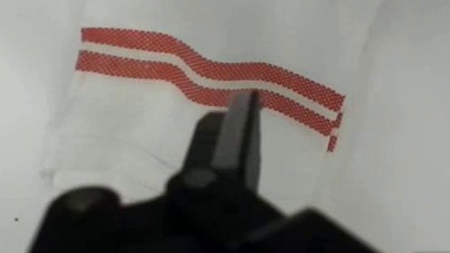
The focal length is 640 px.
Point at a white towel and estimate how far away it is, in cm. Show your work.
Location: (235, 1)
Opposite edges: (80, 31), (350, 82)
Size in pixels = √((350 - 80)² + (82 - 31)²) = 275 px
Actual size ≈ 14.2 cm
Distance from the camera = focal length × actual size / size in pixels = 640 × 14.2 / 275 = 33.0 cm
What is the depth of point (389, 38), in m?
0.338
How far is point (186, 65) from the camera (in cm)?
33.7
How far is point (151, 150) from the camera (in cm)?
35.7
